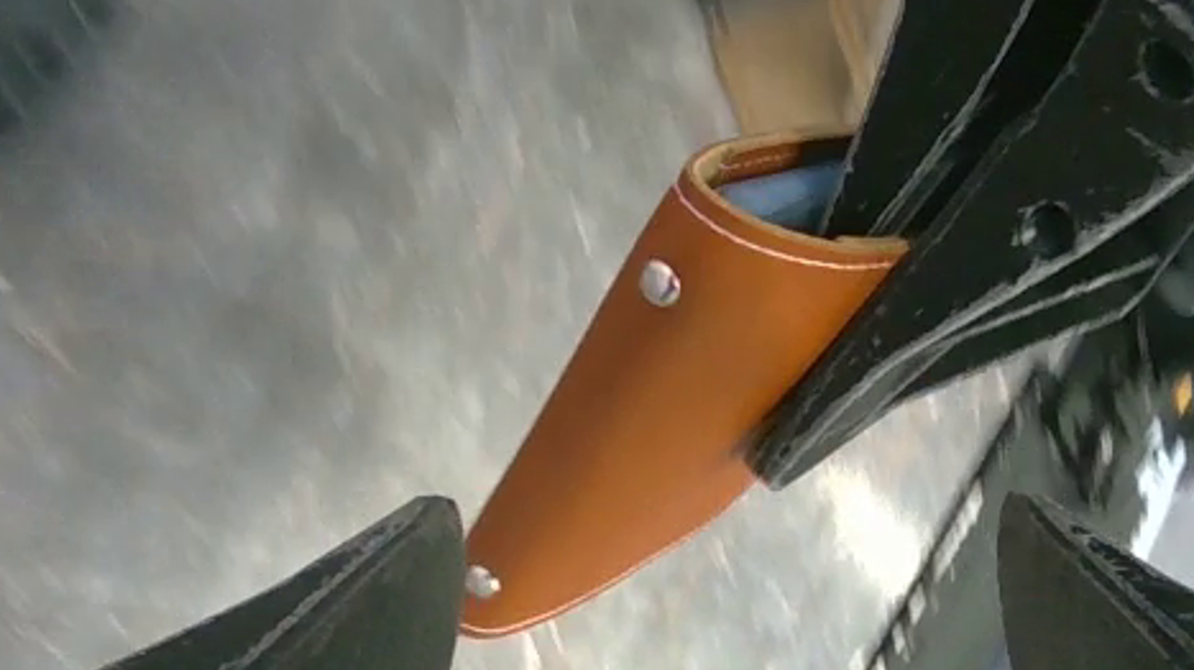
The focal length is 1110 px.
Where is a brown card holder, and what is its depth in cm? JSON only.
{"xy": [732, 297], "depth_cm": 16.1}
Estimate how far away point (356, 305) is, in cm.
30.2
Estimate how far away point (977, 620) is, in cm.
48.0
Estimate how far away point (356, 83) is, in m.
0.303
